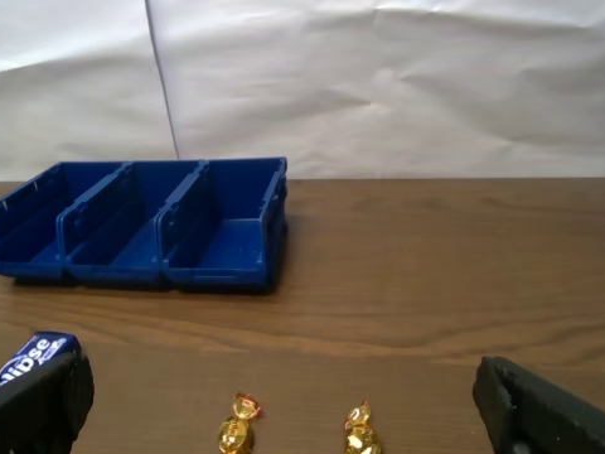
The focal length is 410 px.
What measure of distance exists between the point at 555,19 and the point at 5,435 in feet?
1.99

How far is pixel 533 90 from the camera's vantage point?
0.53 metres

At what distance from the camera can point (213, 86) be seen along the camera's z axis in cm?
54.6

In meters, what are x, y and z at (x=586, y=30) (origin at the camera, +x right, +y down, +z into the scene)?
(0.328, -0.227, 0.488)

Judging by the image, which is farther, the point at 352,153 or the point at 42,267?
the point at 352,153

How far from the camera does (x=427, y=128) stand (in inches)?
22.11

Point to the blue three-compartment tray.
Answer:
(222,267)

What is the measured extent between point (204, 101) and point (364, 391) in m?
0.43

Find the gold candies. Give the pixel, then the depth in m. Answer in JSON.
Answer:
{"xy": [243, 424], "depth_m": 0.261}

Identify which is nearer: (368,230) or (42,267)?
(42,267)

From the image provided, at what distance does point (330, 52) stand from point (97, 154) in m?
0.38

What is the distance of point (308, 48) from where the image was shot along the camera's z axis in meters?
0.51

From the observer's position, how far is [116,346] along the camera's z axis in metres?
0.34

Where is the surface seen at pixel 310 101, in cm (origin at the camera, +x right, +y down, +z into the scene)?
(1.0, -16.4, 54.0)

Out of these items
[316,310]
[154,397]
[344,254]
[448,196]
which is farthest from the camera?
[448,196]

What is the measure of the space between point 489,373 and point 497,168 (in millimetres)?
547

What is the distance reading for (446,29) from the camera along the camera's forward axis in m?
0.50

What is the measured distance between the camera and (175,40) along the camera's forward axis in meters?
0.52

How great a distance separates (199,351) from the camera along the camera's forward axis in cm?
33.1

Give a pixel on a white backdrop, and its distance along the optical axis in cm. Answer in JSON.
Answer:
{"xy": [392, 76], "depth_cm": 51.6}
